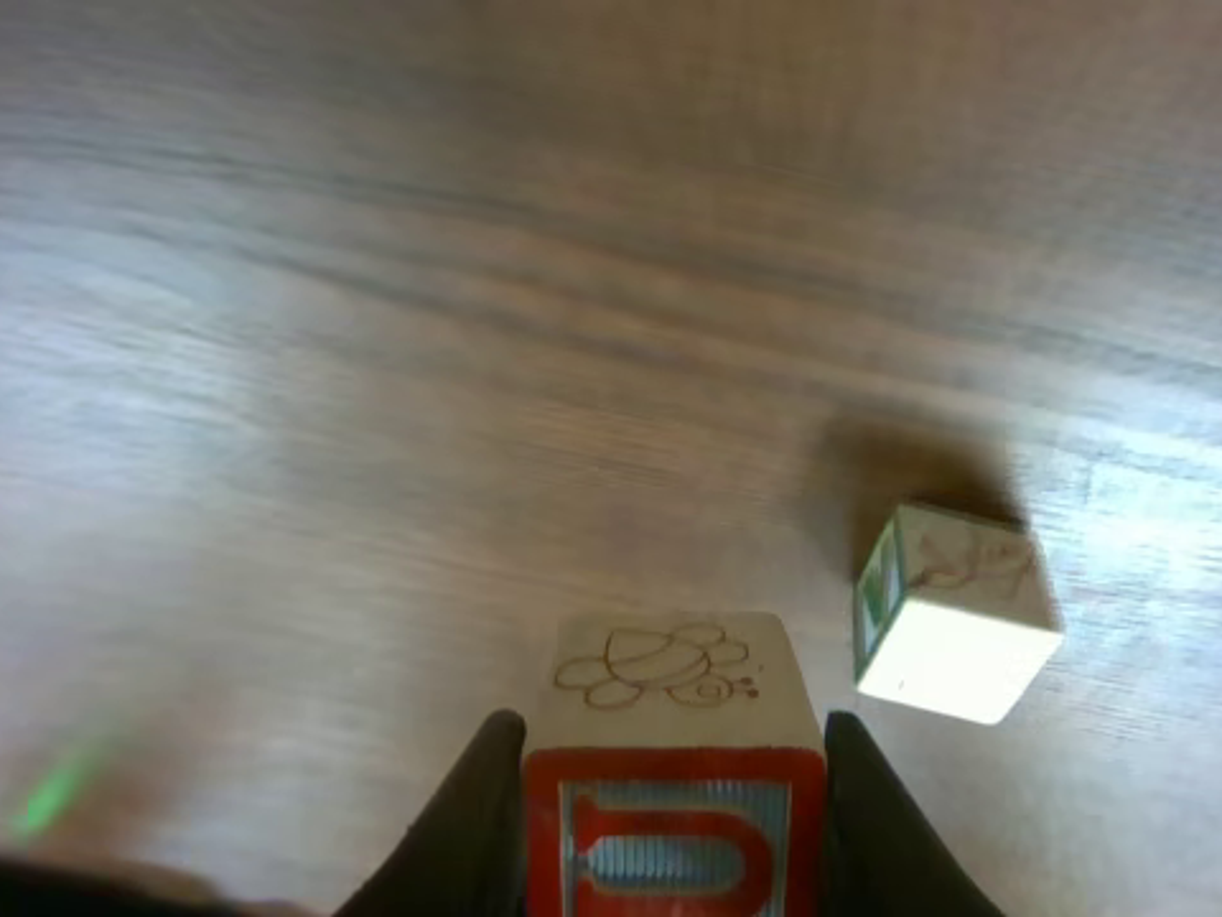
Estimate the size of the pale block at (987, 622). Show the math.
Actual span ≈ 4.4 cm
Opposite edges: (855, 589), (1060, 641)
Span in pixels = √((1060 − 855)² + (641 − 589)²) = 211 px
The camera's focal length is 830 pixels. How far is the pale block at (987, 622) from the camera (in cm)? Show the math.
Distance from the camera = focal length × actual span / span in pixels = 830 × 4.4 / 211 = 17.3 cm
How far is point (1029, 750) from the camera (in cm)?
22.2
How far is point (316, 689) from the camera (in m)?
0.252
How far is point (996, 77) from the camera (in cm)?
12.9
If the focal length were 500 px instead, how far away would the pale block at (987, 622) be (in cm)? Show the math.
Distance from the camera = focal length × actual span / span in pixels = 500 × 4.4 / 211 = 10.4 cm
